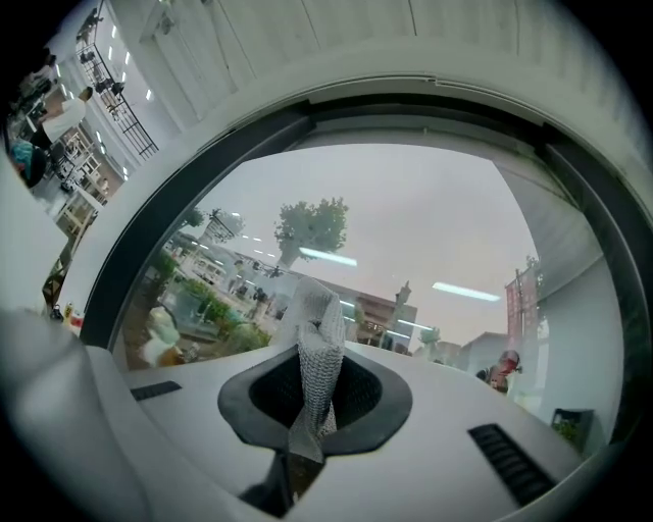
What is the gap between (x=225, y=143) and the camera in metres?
0.483

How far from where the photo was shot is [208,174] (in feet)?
1.535

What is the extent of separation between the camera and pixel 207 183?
0.475 m

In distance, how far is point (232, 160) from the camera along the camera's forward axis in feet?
1.753

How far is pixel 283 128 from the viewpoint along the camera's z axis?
70.8 centimetres

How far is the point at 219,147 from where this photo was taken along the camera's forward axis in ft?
1.537

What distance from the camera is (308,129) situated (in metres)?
0.882
